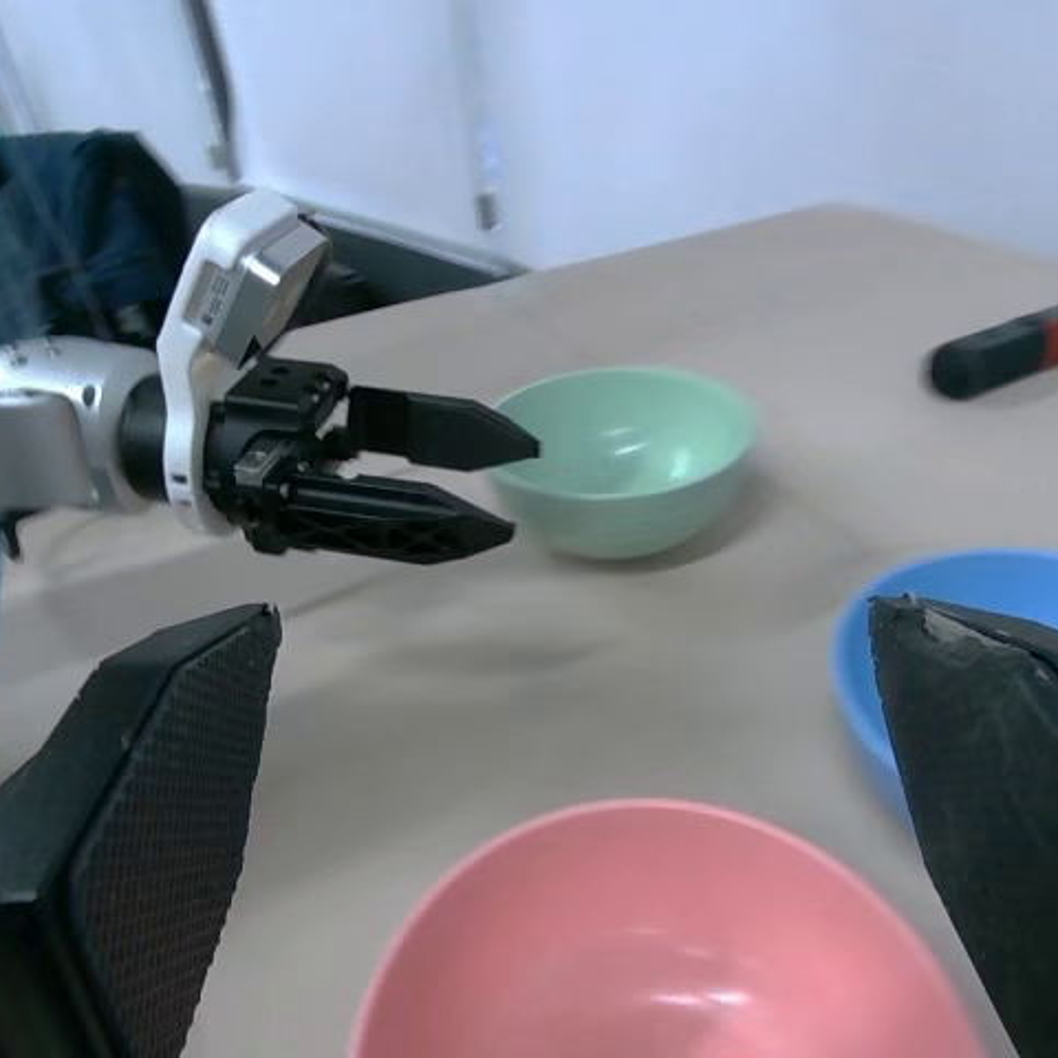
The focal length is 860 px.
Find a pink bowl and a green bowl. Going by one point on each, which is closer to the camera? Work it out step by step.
Pink bowl: pixel (662, 948), depth ~ 24.4 cm
Green bowl: pixel (629, 455), depth ~ 45.9 cm
Compare the depths: 24.4 < 45.9
Closer to the camera: pink bowl
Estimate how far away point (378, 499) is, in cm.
27.3
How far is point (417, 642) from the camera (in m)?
0.373
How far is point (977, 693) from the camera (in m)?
0.077
